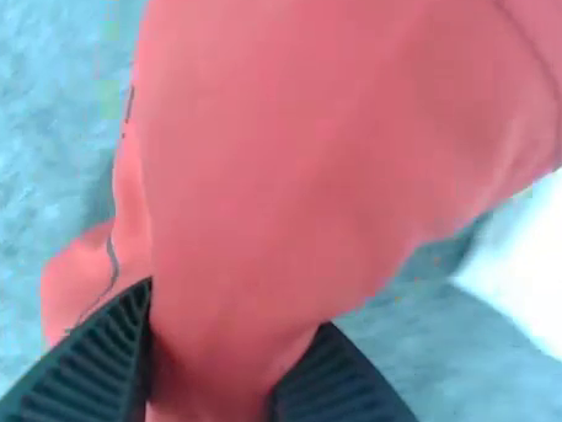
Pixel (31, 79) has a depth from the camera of 207 millimeters.
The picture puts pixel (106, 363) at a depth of 97 millimeters.
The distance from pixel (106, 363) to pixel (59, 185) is 134 millimeters.
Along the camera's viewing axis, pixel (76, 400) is 88 millimeters out.
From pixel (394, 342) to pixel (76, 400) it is 153 millimeters.
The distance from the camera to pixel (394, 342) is 219 millimeters.
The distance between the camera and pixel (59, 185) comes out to 213 millimeters.
